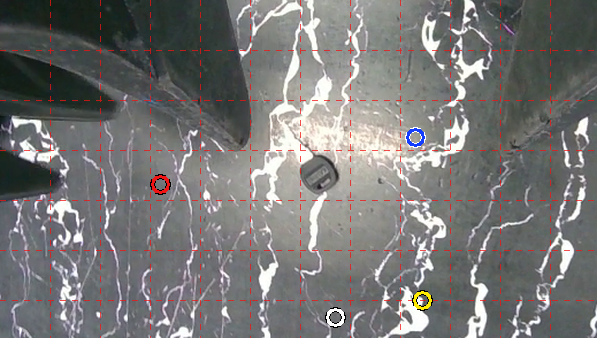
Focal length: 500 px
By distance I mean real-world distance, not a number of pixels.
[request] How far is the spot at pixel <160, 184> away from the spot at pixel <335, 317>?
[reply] 18.4 cm
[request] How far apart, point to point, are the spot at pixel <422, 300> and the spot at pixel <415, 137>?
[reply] 13.4 cm
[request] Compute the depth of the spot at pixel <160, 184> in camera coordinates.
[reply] 43.5 cm
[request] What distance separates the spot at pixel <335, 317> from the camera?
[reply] 41.4 cm
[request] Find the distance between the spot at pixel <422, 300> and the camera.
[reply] 39.2 cm
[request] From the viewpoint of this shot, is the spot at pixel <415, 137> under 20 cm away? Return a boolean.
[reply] false
